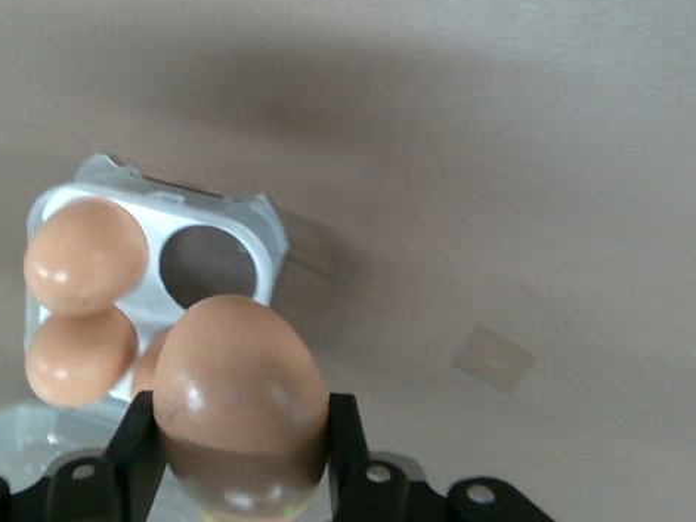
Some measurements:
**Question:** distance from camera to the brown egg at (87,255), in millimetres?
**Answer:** The camera is 214 mm from the brown egg at (87,255).

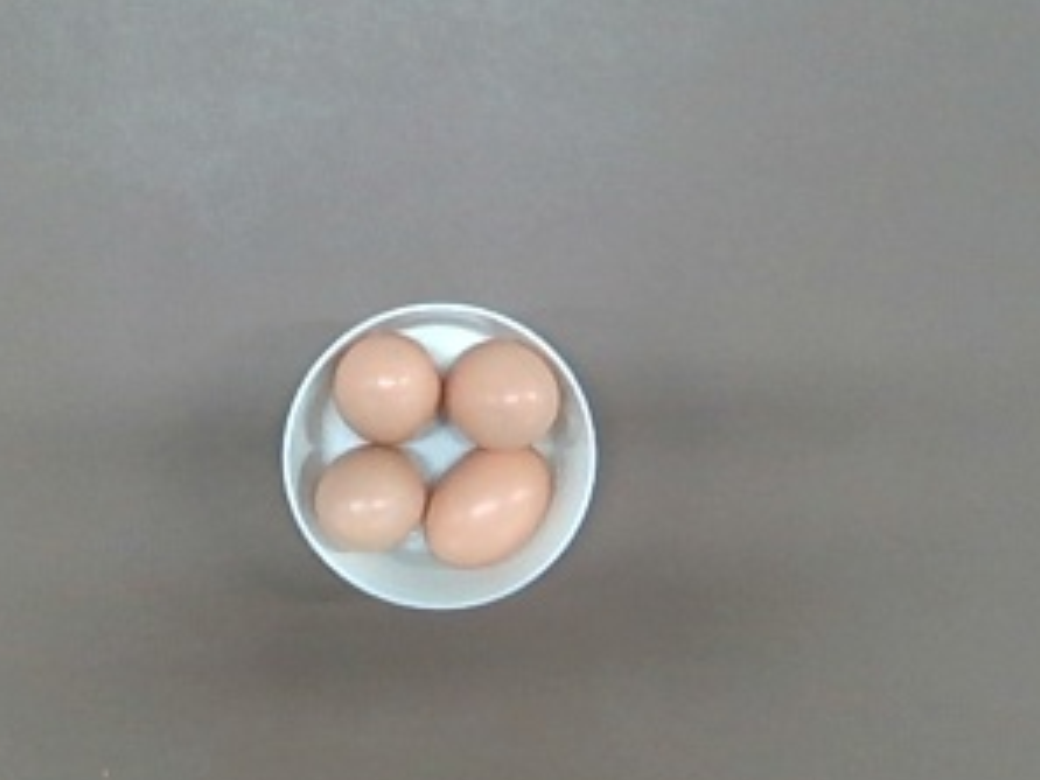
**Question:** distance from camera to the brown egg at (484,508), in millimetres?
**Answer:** The camera is 511 mm from the brown egg at (484,508).

